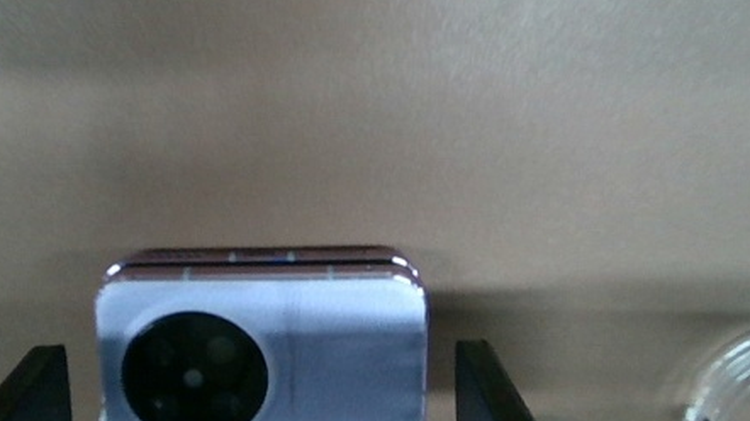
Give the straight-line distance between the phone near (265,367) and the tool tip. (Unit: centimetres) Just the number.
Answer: 2
